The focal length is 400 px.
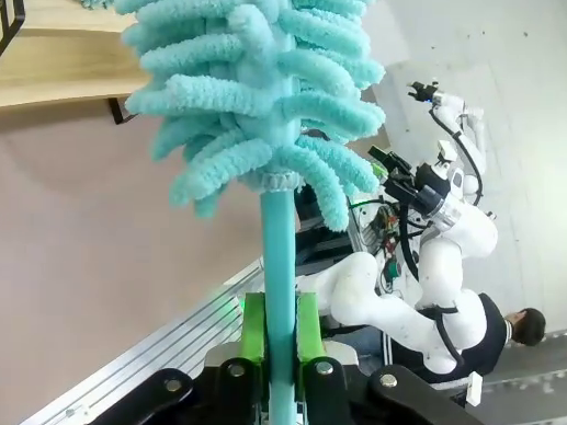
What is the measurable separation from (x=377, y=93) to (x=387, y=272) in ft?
6.115

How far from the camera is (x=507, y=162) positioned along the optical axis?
122.80 inches

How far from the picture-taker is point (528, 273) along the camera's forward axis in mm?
3322

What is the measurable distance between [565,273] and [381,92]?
2493 millimetres

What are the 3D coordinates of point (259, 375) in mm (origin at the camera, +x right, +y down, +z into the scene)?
(-7, 46, 106)

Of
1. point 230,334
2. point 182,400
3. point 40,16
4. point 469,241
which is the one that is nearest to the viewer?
point 182,400

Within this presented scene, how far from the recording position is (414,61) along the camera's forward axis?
3.184m

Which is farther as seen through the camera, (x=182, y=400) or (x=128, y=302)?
(x=128, y=302)

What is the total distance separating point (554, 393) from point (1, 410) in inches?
146.28

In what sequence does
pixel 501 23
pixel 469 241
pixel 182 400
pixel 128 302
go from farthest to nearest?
pixel 501 23
pixel 469 241
pixel 128 302
pixel 182 400

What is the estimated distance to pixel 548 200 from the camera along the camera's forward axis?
3039 mm

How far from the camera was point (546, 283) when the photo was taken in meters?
3.257

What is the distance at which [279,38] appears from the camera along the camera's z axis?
3.76 inches

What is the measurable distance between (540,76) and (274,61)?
360.0 centimetres

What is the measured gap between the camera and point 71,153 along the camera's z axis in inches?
26.56

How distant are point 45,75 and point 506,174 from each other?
11.626 feet

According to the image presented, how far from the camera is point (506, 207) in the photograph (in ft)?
10.649

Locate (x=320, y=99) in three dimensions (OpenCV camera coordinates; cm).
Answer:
(1.0, -2.9, 10.0)

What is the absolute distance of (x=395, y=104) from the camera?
3393mm

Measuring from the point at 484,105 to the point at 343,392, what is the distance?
354.9cm

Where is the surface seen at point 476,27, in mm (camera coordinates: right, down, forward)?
(1634, -1561, 2841)

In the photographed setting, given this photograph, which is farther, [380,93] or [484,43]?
[380,93]

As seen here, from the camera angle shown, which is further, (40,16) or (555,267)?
(555,267)
